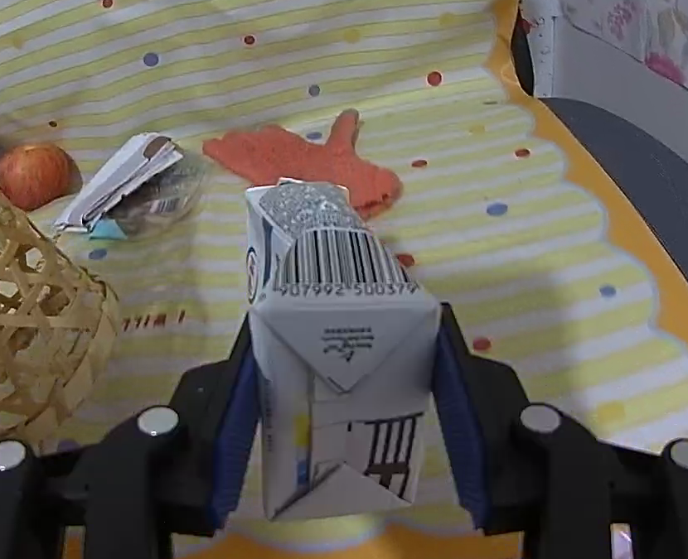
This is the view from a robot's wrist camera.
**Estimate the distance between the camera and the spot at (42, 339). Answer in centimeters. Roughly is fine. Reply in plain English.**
The spot at (42, 339) has a depth from the camera of 17cm.

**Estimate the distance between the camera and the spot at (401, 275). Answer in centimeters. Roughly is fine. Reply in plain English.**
The spot at (401, 275) has a depth from the camera of 11cm.

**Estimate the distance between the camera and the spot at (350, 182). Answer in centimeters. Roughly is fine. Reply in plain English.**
The spot at (350, 182) has a depth from the camera of 35cm.

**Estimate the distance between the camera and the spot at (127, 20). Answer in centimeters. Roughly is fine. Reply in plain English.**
The spot at (127, 20) has a depth from the camera of 38cm.

